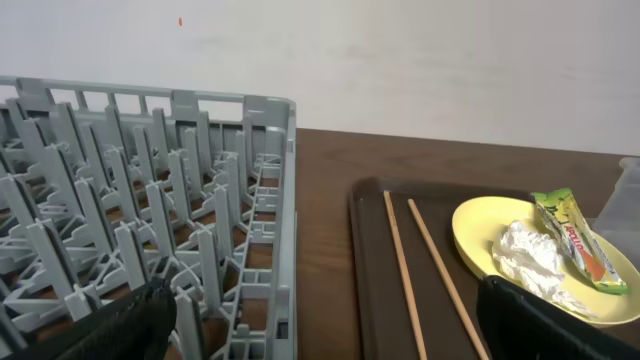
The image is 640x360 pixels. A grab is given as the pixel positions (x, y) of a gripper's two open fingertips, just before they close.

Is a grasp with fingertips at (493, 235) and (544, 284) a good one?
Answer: No

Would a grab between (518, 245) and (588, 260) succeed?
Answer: No

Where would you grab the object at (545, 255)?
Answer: [[475, 243], [565, 283]]

